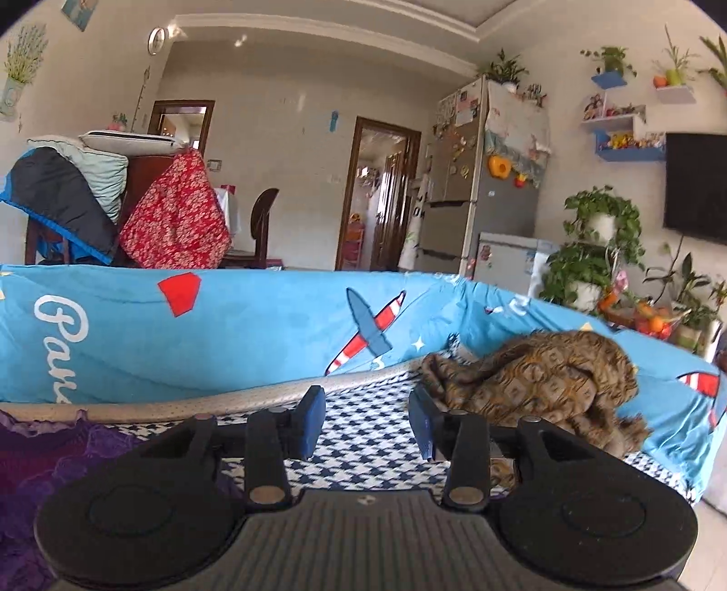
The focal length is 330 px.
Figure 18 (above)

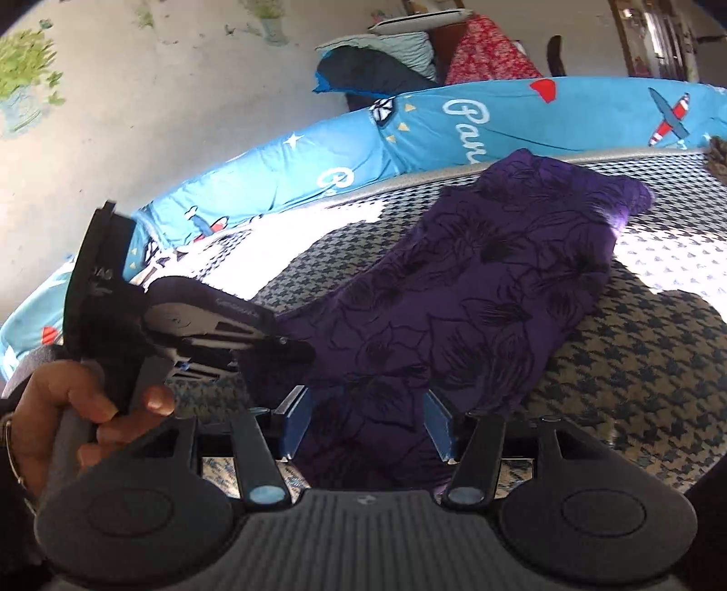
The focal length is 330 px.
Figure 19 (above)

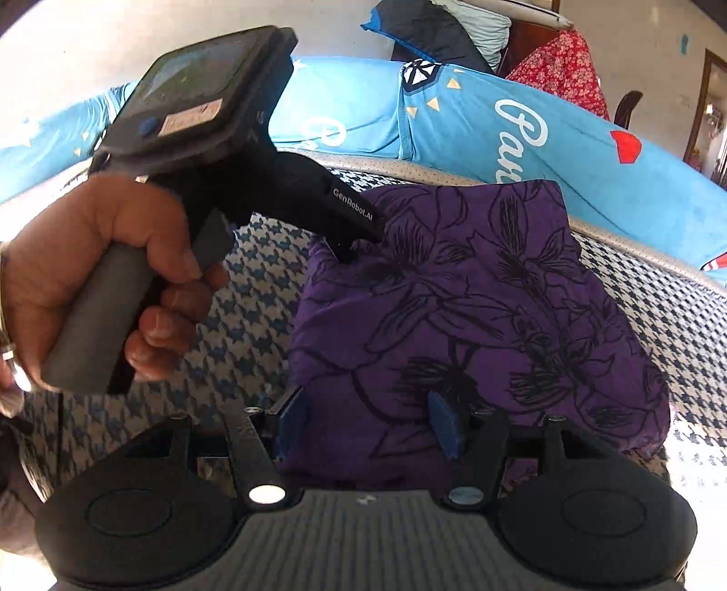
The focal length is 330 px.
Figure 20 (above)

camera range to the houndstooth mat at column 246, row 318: 0.22 m
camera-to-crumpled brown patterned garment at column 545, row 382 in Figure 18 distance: 0.36 m
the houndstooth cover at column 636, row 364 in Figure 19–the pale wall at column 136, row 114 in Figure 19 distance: 1.35 m
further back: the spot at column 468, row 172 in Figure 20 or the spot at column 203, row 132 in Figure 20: the spot at column 468, row 172 in Figure 20
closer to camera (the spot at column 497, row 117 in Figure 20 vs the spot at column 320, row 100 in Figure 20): the spot at column 497, row 117 in Figure 20
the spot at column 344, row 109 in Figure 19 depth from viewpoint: 1.60 m
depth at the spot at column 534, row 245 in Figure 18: 1.51 m
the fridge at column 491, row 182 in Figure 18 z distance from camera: 1.92 m
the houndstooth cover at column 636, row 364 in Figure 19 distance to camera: 0.18 m
